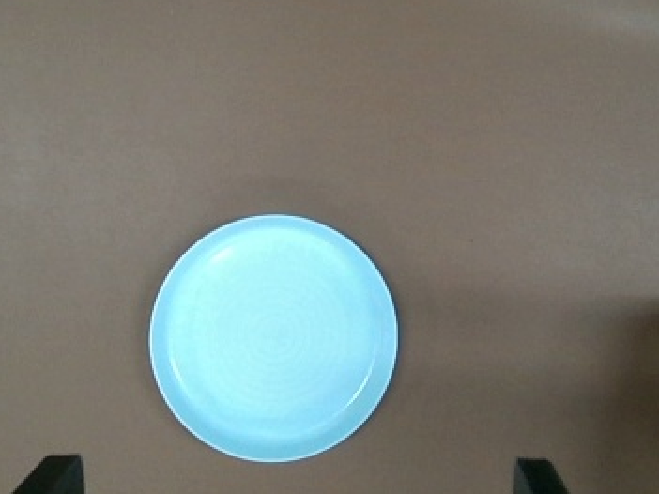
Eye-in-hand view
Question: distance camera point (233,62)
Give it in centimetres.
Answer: ~56.4 centimetres

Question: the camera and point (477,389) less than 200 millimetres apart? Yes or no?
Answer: no

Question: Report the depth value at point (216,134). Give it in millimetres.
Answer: ~563 millimetres

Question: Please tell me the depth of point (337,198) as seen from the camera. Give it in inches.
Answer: ~22.5 inches

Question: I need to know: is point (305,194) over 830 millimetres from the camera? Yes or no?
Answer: no

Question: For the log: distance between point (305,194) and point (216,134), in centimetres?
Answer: ~8.3 centimetres

